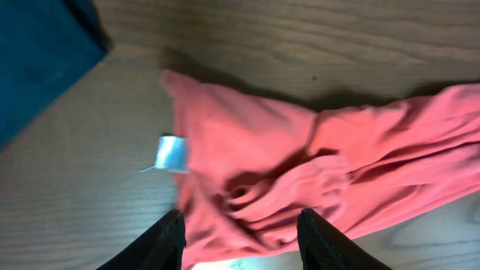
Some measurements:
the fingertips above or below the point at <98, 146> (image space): Below.
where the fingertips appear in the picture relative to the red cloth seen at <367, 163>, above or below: Below.
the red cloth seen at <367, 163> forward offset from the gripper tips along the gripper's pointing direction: 17 cm.
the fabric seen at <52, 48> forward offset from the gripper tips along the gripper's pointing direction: 12 cm.
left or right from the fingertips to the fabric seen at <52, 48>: Left.
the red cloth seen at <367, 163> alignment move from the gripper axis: Right: 15 cm and down: 8 cm.
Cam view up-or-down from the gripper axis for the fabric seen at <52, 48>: Up.
